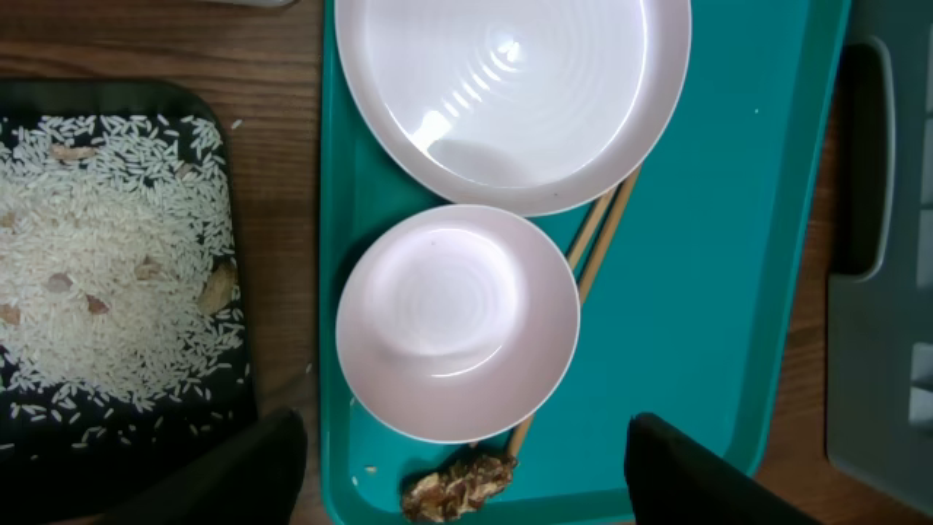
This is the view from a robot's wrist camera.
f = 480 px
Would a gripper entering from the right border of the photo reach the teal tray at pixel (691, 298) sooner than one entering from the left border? Yes.
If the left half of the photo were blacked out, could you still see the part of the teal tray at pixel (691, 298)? Yes.
